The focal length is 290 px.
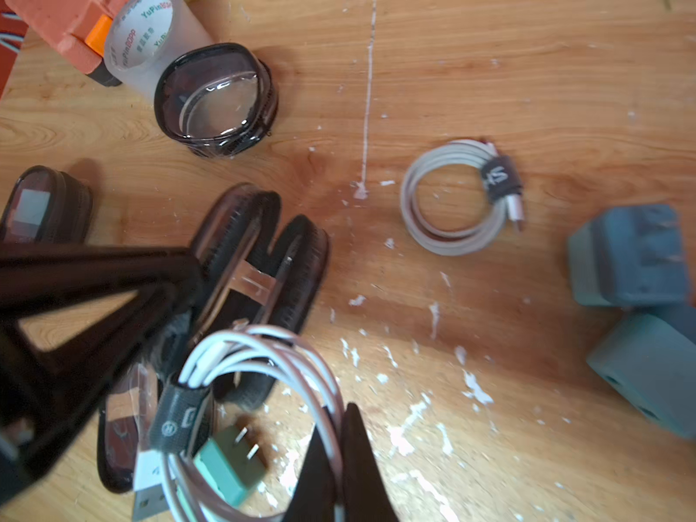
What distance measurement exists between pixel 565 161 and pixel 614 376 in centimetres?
11.9

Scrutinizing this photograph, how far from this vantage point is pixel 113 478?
7.72 inches

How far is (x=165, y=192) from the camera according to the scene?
0.921 ft

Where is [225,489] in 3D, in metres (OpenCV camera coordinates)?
(-0.076, 0.132, 0.182)

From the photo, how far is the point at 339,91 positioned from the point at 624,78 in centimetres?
19.4

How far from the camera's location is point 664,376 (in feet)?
0.45

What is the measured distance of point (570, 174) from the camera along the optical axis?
0.19 meters

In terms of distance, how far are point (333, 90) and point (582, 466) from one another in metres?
0.29

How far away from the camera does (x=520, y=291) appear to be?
0.18 metres

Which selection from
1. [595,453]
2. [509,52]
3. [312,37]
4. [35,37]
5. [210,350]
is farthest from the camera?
[35,37]

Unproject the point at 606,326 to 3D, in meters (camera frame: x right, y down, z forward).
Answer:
(0.144, 0.034, 0.167)

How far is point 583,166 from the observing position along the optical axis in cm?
18.5

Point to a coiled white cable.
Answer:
(248, 344)

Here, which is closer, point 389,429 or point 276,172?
point 389,429

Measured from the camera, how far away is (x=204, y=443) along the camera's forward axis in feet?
0.68

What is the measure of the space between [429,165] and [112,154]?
34.1cm

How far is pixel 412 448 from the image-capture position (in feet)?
0.60

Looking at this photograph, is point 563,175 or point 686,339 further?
point 563,175
